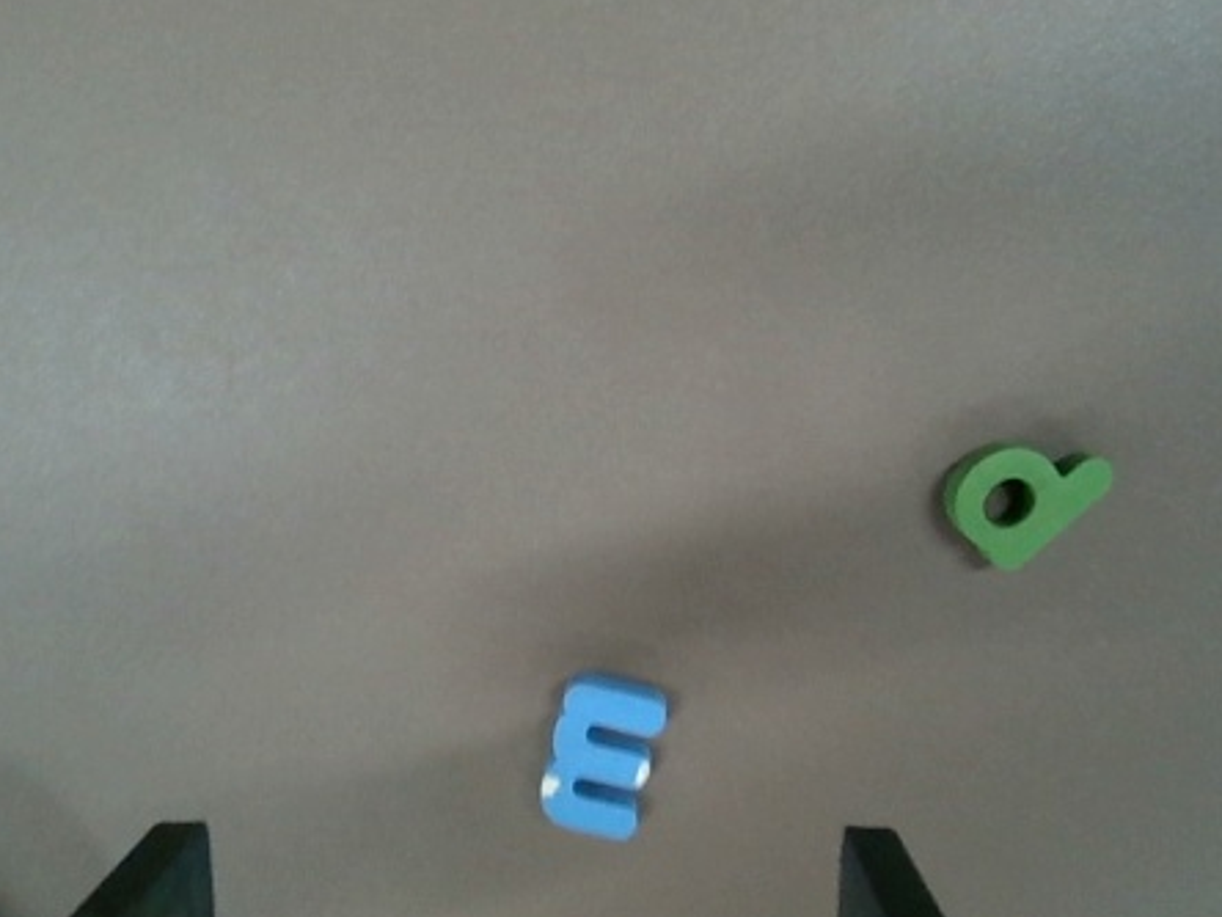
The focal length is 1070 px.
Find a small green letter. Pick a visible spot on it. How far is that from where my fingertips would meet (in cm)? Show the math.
Where the fingertips would meet: at (525, 889), depth: about 16.4 cm
Small green letter: at (1014, 499), depth: about 23.8 cm
Ahead = object depth - fingertip depth = 23.8 - 16.4 = 7.4 cm
Right of the fingertips: about 10.5 cm
Down from the fingertips: about -5.9 cm
Straight-line distance = sqrt(ahead^2 + right^2 + down^2) = sqrt(7.4^2 + 10.5^2 + (-5.9)^2) = 14.1 cm
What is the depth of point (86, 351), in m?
0.24
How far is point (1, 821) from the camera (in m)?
0.27
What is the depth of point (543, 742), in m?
0.26
